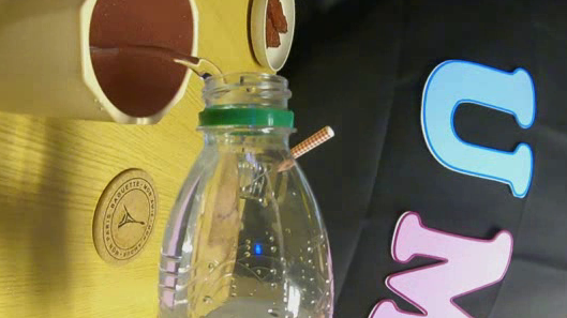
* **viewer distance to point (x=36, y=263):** 6.9in.
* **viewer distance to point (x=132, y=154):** 10.9in.
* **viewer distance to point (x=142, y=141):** 11.4in.
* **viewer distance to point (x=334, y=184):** 27.9in.
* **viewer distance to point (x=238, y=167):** 3.9in.
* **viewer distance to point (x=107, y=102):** 4.2in.
